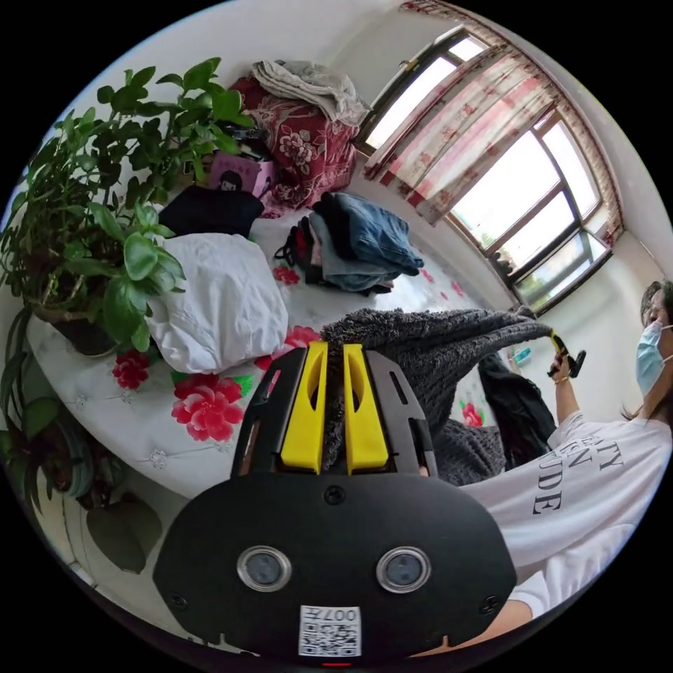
Along the camera's viewing axis, point 222,186 is 51.2 centimeters out.
Straight-line distance, point 221,429 to point 350,180: 187.3 centimeters.
Measured from the camera, point 221,429 is 28.7 centimeters away.
As for point 315,307 and point 413,283, the farther away is point 413,283.
Between point 369,451 and point 350,180, the greater distance from the camera belongs to point 350,180.
The estimated distance from point 222,186 to point 369,451 is 87.3 centimeters.
